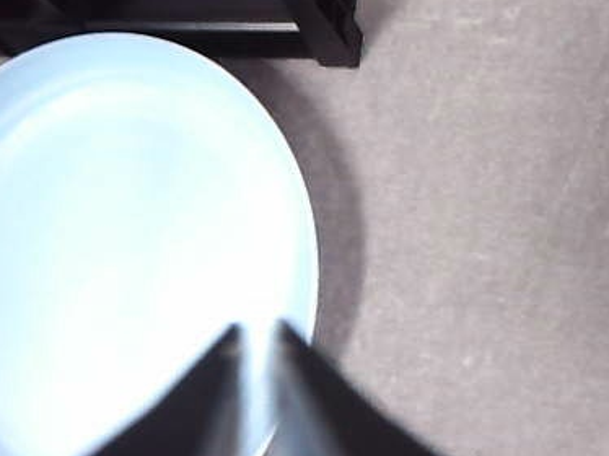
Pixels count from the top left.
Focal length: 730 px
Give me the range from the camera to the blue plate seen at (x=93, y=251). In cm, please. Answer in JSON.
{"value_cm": 31.2}
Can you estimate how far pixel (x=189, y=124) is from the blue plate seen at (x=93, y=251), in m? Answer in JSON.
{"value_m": 0.069}
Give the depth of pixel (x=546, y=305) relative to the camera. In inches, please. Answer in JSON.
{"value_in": 9.9}
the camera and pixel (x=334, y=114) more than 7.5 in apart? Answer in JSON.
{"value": true}
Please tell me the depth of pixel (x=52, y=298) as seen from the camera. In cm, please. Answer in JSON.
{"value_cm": 31.6}
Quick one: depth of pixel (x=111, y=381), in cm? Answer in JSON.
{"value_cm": 29.9}
